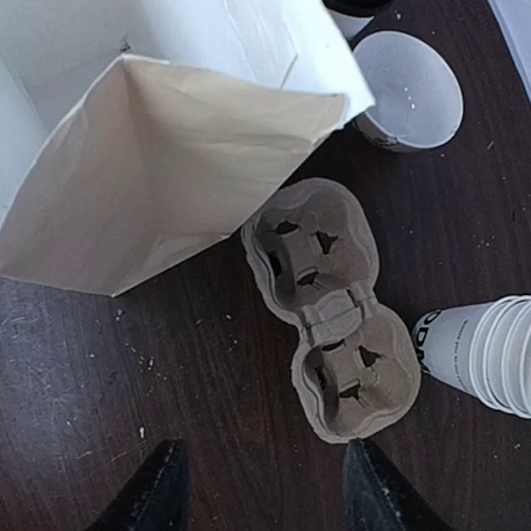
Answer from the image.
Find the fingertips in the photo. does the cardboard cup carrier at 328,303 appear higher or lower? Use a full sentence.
The cardboard cup carrier at 328,303 is higher in the photo.
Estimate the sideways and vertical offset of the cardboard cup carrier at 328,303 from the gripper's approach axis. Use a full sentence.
Move the gripper 5.1 centimetres to the right and 8.8 centimetres down.
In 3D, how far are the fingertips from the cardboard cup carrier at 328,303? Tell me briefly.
About 23.5 centimetres.
